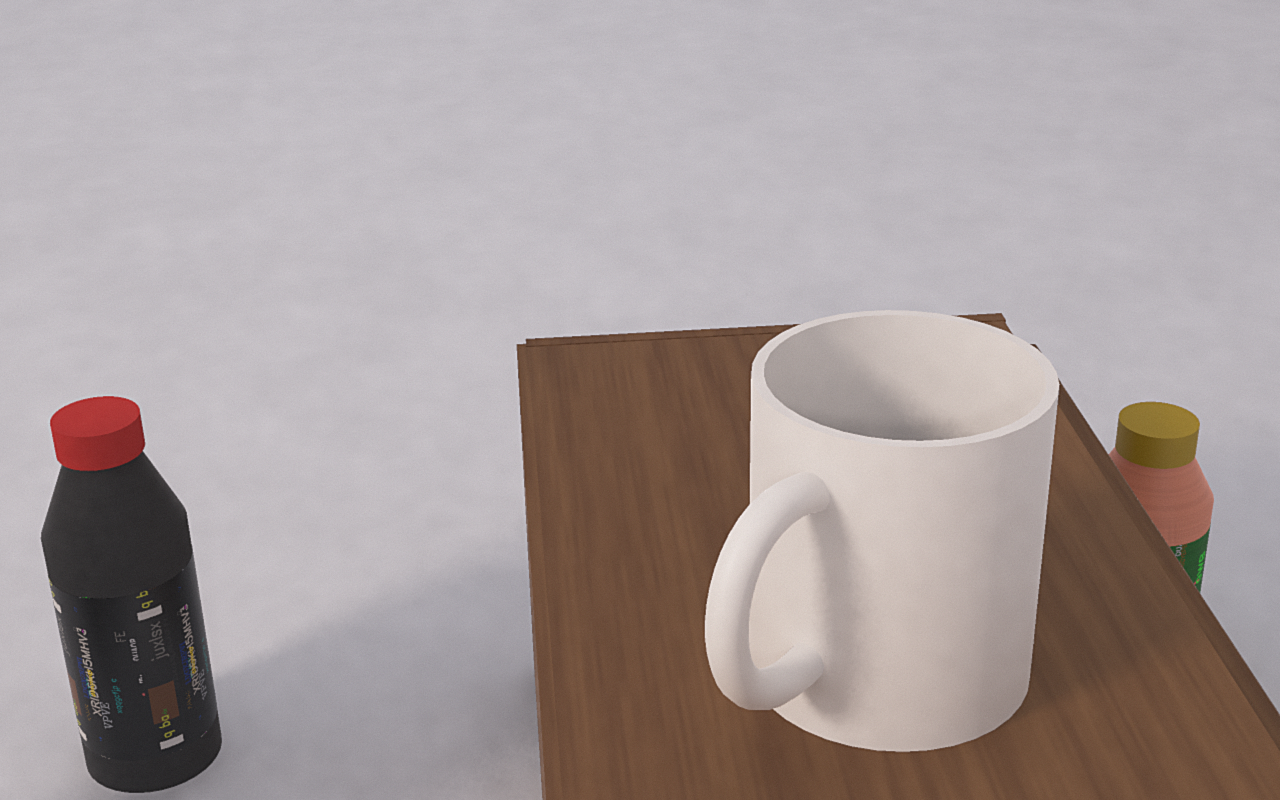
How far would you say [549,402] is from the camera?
61.6cm

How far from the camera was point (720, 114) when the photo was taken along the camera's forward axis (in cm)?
133.9

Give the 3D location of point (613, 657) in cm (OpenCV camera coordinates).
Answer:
(-0.7, 6.9, 48.3)

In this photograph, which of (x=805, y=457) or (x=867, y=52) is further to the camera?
(x=867, y=52)

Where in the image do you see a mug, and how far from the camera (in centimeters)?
(888, 530), 41.7 centimeters

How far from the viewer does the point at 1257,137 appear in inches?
50.10

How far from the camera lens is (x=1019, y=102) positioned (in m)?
1.35

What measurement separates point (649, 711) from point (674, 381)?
18.8 cm

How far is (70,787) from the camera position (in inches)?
26.17

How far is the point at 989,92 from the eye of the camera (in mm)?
1374

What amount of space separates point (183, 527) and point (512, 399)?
318 millimetres

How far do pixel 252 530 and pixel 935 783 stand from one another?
0.46 meters

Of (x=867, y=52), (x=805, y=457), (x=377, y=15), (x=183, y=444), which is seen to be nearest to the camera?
(x=805, y=457)

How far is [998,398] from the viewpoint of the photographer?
46.4 centimetres

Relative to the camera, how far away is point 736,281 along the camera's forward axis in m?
1.06

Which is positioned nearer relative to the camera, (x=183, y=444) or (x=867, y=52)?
(x=183, y=444)

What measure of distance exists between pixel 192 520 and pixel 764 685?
473 mm

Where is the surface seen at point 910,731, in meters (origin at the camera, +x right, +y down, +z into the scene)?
(0.067, 0.082, 0.443)
